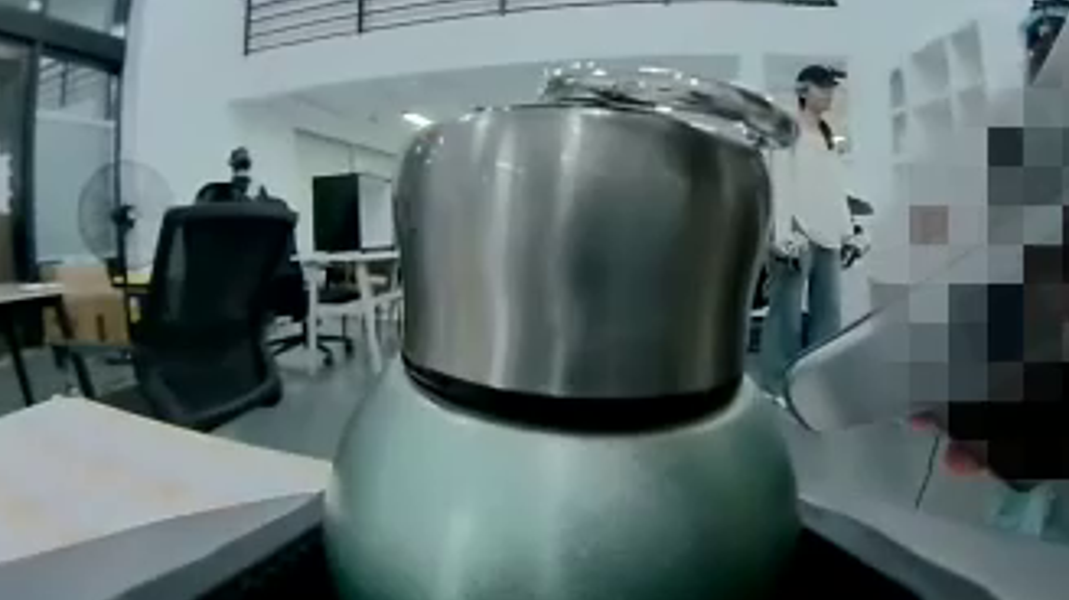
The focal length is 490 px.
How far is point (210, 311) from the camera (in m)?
1.09
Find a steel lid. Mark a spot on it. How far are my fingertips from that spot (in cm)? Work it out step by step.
Where the fingertips would meet: at (582, 479), depth ≈ 11.0 cm
Steel lid: at (581, 239), depth ≈ 7.9 cm
Ahead = object depth - fingertip depth = 7.9 - 11.0 = -3.1 cm
Right of the fingertips ≈ -0.3 cm
Down from the fingertips ≈ -5.6 cm
Distance = sqrt(ahead^2 + right^2 + down^2) = sqrt((-3.1)^2 + (-0.3)^2 + (-5.6)^2) = 6.4 cm
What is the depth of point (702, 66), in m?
4.05
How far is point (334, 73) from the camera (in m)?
4.40
